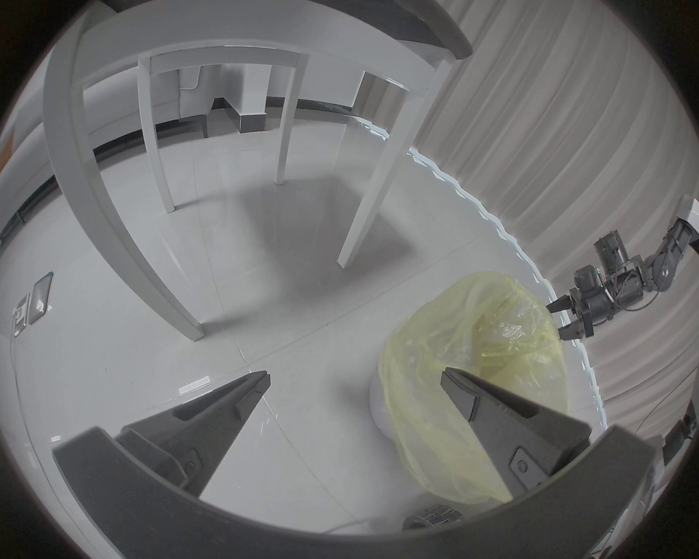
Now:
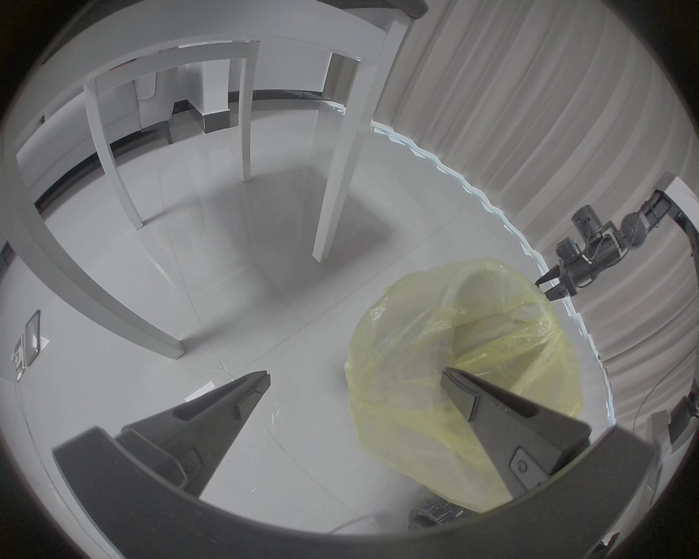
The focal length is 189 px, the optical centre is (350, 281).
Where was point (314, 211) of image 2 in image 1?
[340, 220]
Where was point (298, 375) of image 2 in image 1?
[313, 371]
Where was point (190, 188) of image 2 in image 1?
[223, 182]
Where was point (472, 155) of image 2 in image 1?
[491, 182]
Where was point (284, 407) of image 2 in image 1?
[297, 401]
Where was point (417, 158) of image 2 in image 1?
[438, 181]
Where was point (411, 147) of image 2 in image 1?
[433, 170]
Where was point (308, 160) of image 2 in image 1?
[337, 172]
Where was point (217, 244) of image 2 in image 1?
[247, 238]
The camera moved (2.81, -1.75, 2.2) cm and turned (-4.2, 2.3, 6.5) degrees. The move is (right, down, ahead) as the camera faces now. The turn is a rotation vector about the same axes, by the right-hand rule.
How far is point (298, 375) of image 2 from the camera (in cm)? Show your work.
In image 1: (313, 371)
Lens distortion: too large to triangulate
Depth ≈ 28.7 cm
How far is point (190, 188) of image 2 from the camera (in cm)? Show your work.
In image 1: (223, 182)
Lens distortion: too large to triangulate
Depth ≈ 42.1 cm
